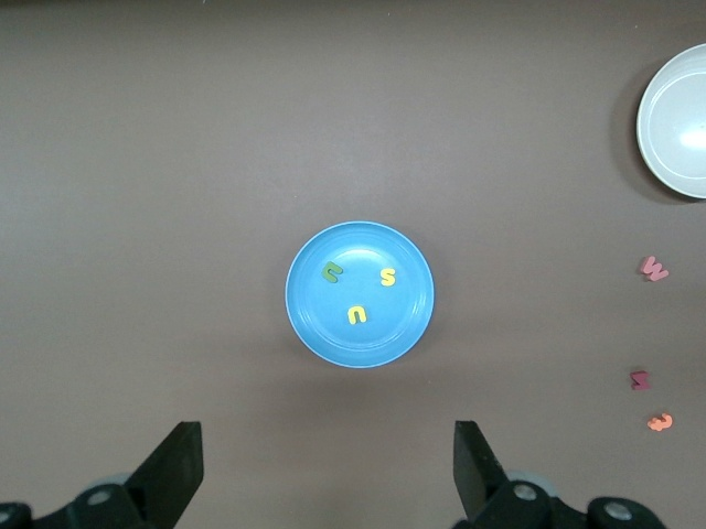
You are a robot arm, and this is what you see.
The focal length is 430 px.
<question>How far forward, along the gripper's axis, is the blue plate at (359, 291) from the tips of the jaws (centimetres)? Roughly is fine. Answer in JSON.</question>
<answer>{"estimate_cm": 42}</answer>
